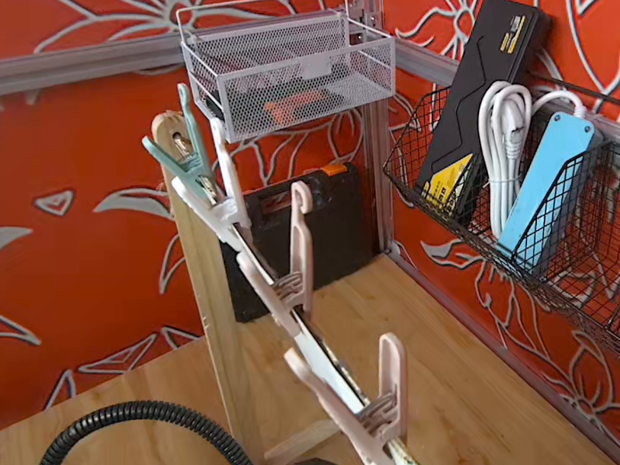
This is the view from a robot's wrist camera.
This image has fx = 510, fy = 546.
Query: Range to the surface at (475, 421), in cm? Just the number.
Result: 68.8
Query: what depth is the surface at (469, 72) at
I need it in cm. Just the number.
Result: 56.2
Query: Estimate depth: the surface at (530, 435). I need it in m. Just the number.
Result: 0.652
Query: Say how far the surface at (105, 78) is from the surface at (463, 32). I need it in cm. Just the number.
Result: 46.8
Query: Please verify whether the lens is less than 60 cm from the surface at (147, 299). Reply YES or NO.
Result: NO
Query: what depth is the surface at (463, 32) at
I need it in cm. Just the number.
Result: 65.6
